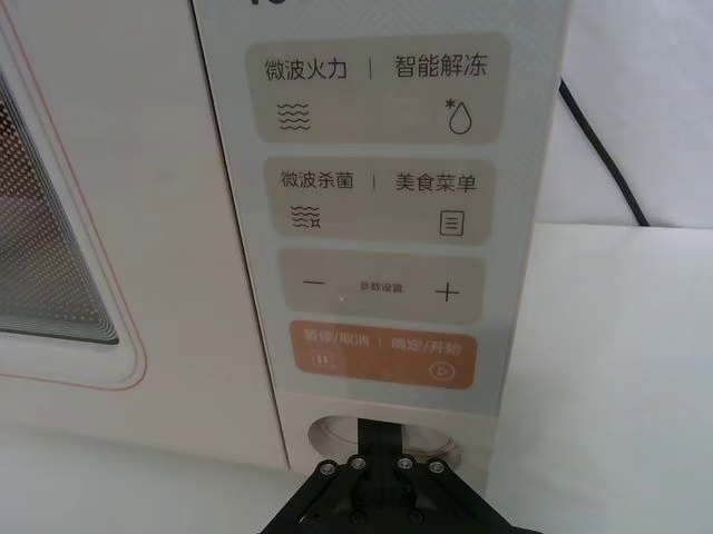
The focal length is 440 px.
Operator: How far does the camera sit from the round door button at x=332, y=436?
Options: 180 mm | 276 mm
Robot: 180 mm
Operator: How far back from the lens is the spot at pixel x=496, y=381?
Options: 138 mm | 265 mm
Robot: 138 mm
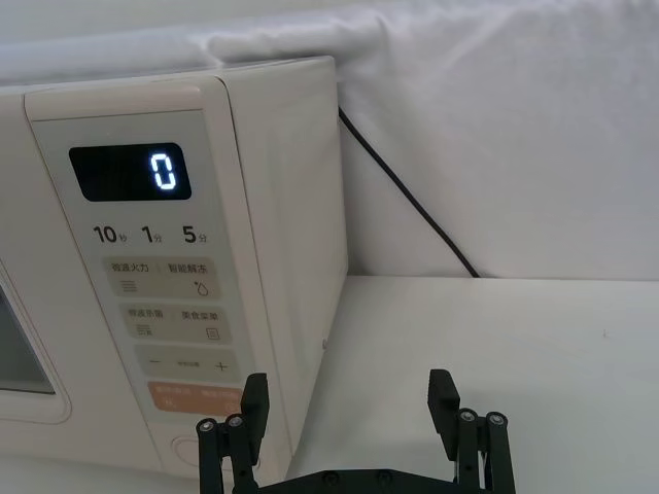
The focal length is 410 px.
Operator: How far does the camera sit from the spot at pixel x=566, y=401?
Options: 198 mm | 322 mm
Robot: 322 mm
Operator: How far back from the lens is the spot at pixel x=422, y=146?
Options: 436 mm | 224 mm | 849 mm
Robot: 436 mm
